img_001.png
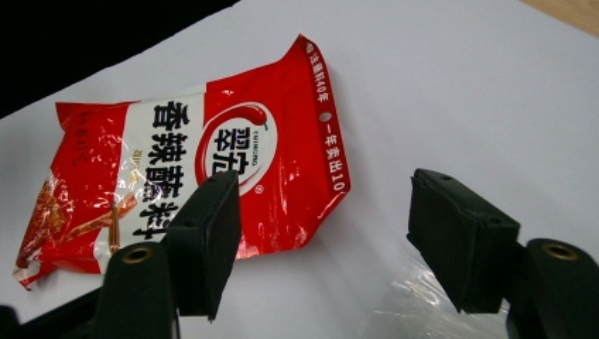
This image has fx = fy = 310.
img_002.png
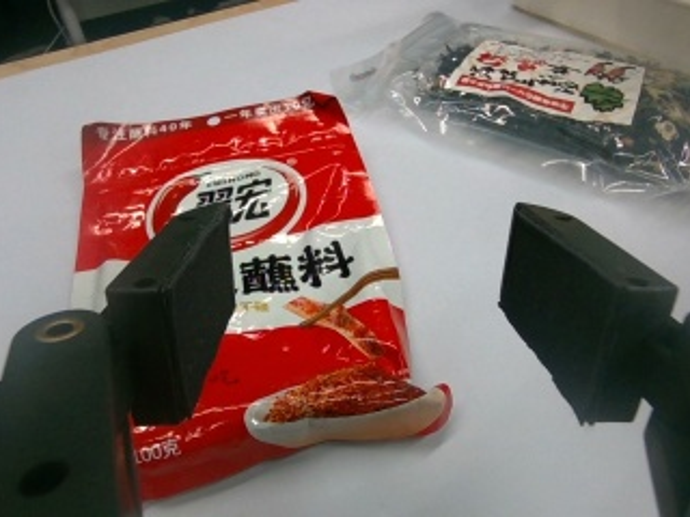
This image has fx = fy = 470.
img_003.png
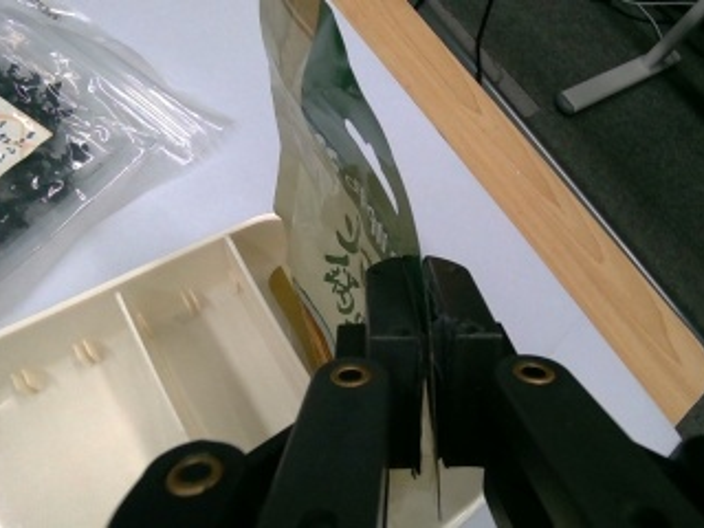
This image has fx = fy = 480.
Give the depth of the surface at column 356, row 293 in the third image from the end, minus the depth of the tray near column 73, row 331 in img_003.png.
-4.5 centimetres
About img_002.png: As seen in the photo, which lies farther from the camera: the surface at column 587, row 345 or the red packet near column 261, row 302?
the red packet near column 261, row 302
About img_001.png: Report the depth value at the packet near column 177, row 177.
21.1 centimetres
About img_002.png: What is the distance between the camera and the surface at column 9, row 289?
22.5 centimetres
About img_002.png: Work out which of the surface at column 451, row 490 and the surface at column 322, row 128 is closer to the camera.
the surface at column 451, row 490
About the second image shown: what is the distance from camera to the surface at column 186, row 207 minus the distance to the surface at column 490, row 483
8.3 centimetres
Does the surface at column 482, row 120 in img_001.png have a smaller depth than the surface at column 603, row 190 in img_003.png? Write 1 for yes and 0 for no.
1
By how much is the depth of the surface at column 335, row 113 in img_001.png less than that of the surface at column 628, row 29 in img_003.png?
131.9 centimetres
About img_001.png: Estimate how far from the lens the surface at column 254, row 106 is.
22.5 centimetres
